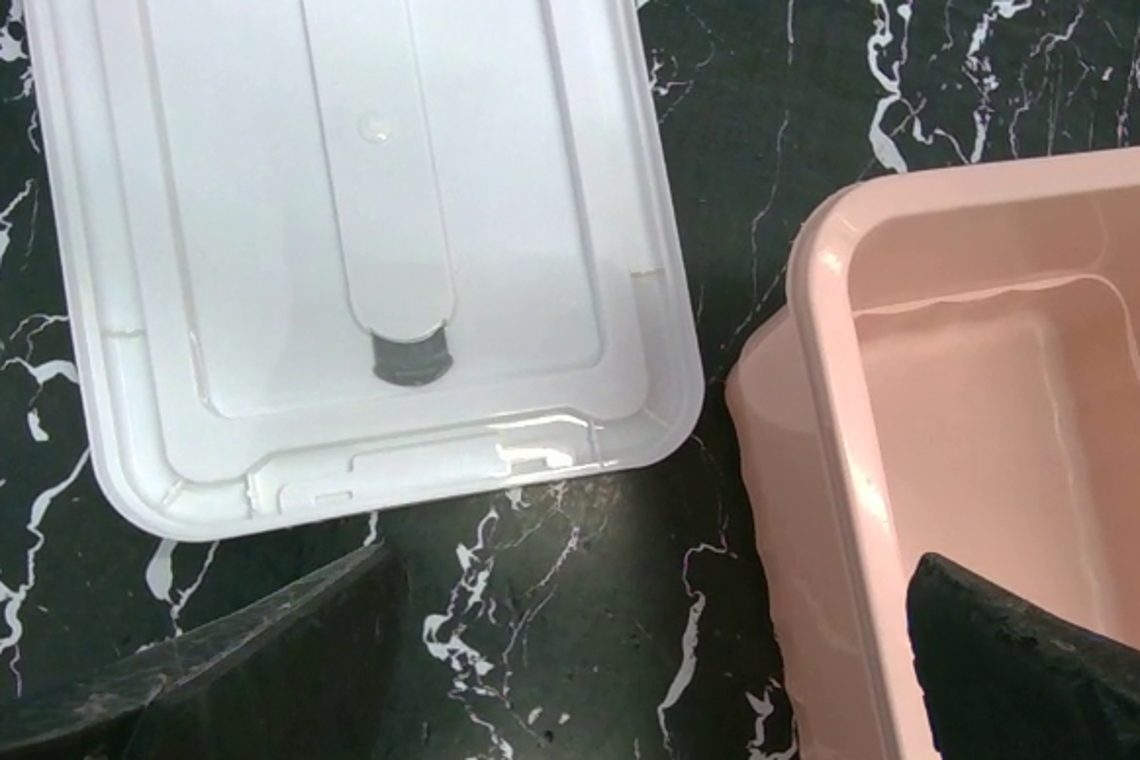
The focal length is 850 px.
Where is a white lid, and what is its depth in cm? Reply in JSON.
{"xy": [337, 237], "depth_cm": 32.1}
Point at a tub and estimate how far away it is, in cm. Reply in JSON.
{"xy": [831, 375], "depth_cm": 21.2}
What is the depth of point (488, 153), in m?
0.34
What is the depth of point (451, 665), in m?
0.32
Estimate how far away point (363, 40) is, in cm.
32.9
